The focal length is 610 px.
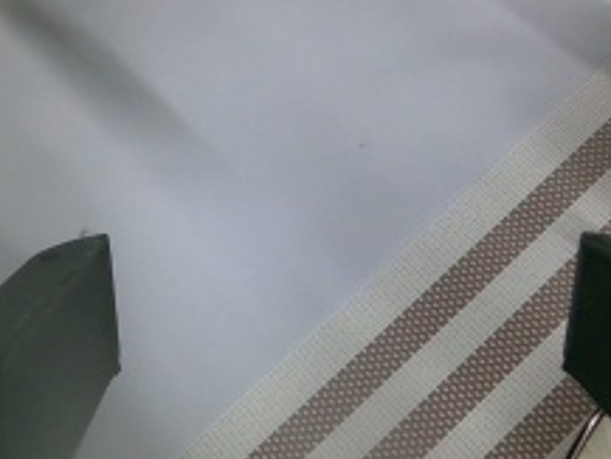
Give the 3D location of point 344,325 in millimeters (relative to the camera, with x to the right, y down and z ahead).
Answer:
(12, 30, 190)

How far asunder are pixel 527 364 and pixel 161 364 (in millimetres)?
111

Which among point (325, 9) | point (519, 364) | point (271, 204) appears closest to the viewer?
point (519, 364)

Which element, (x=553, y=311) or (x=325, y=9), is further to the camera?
(x=325, y=9)

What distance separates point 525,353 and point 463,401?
0.02m

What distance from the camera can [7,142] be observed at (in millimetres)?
219

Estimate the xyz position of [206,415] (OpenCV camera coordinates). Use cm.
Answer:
(-3.0, 5.7, 18.5)

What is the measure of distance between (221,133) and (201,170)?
0.01 m

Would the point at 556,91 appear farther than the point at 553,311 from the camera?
Yes

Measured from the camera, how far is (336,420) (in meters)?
0.18

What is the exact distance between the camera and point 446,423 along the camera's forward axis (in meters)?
0.18

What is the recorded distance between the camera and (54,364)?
74 millimetres

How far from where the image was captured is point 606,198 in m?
0.20

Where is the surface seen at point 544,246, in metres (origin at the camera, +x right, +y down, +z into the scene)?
(0.075, 0.005, 0.193)

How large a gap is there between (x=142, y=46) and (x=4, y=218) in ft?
0.26

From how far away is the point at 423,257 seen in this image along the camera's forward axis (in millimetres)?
194

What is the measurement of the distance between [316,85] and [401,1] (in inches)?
1.80

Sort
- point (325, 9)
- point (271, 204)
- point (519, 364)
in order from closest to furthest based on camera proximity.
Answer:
point (519, 364) < point (271, 204) < point (325, 9)

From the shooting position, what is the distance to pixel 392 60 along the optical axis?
0.22 meters

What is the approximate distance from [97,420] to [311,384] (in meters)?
0.07

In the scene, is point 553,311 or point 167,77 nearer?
point 553,311

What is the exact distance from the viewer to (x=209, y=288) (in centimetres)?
19.7

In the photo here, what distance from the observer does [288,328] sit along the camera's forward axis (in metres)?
0.19
